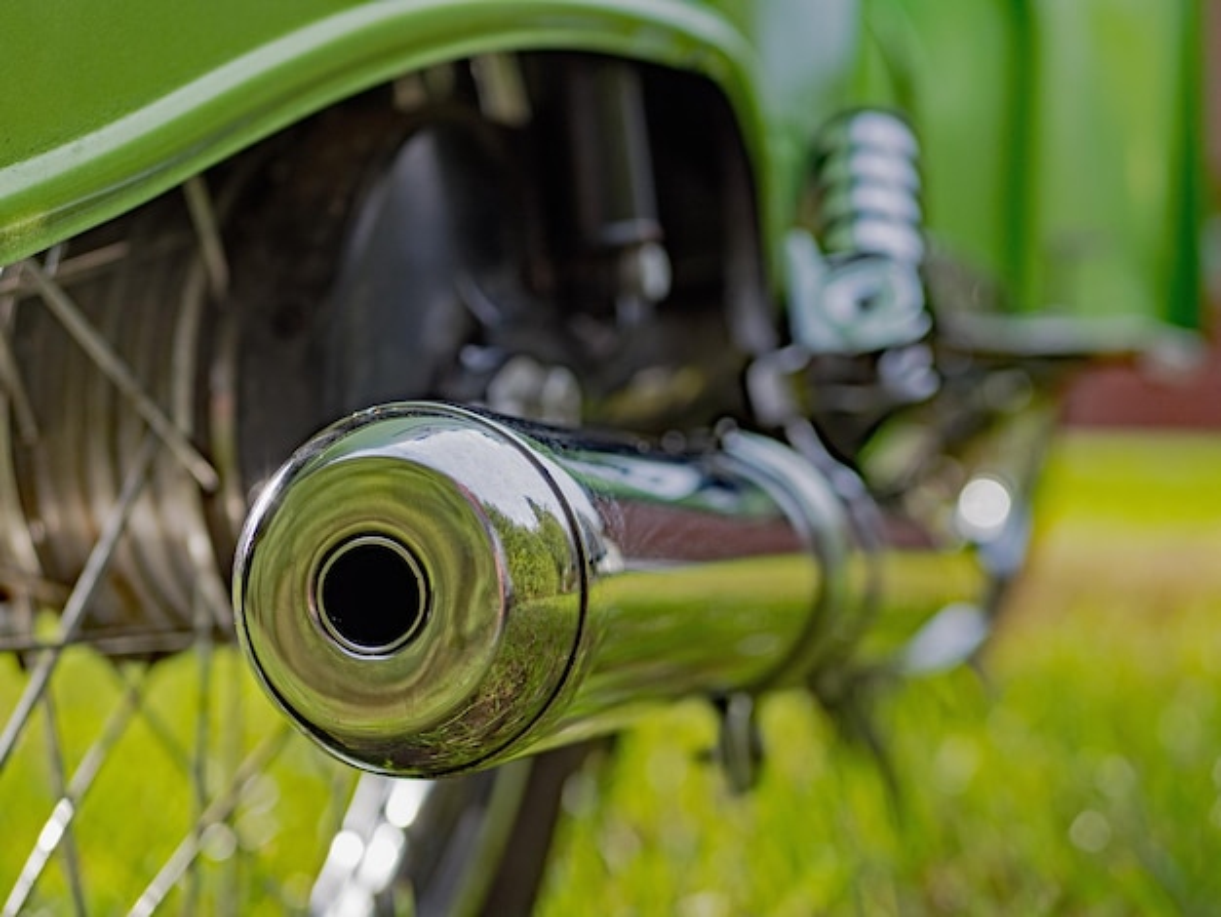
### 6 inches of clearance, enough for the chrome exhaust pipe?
Yes.

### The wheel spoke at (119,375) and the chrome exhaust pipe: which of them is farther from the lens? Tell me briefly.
Probably the wheel spoke.

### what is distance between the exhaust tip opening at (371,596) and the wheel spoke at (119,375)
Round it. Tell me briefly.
approx 6 inches

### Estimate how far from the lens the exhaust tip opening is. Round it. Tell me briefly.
21 inches.

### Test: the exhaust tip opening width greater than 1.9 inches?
No.

